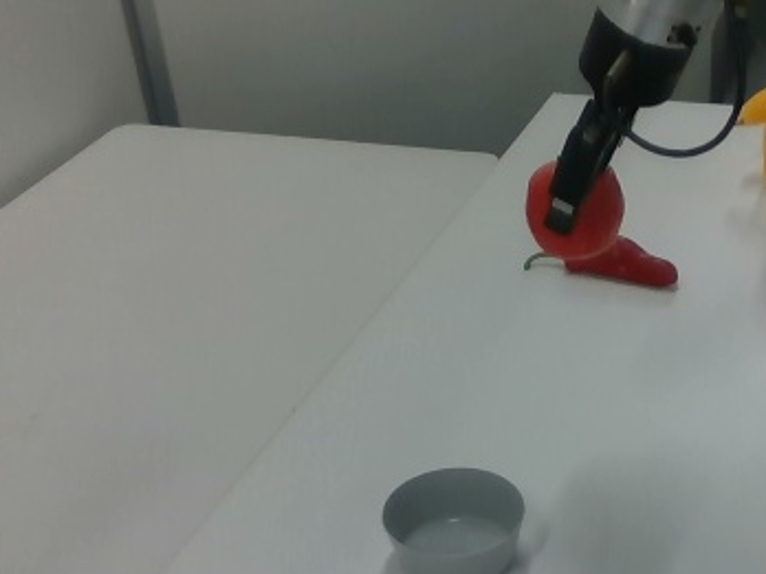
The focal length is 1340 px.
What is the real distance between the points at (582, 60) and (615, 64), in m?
0.034
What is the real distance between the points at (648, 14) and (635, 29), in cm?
1.5
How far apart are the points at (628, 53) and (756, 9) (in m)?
0.141
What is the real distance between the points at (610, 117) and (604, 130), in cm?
1.1
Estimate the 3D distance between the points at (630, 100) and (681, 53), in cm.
4.7
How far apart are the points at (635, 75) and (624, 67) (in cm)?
1.0
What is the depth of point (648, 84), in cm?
95.2
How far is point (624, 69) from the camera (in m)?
0.945
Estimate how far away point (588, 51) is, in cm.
96.1
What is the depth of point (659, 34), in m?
0.913
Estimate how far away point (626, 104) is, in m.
0.964
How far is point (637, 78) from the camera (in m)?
0.947
